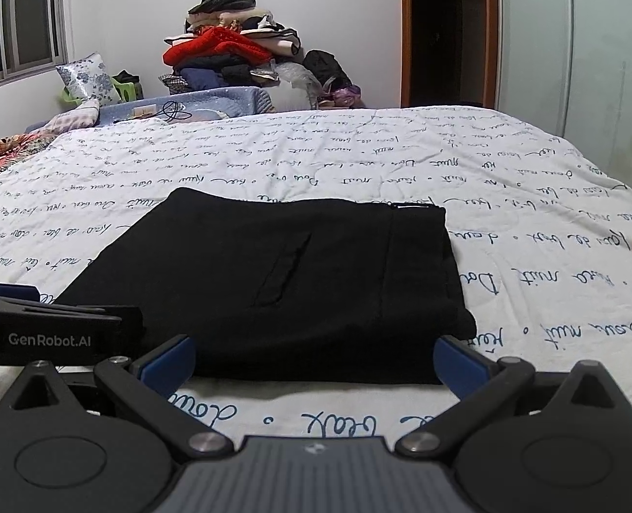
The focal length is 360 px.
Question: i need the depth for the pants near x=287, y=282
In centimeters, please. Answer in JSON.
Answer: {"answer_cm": 25.2}

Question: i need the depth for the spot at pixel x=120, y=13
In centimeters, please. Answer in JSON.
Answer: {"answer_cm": 239.6}

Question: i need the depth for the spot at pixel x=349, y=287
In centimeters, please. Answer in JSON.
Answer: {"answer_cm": 23.5}

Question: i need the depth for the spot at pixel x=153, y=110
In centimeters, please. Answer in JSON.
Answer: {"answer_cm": 139.1}

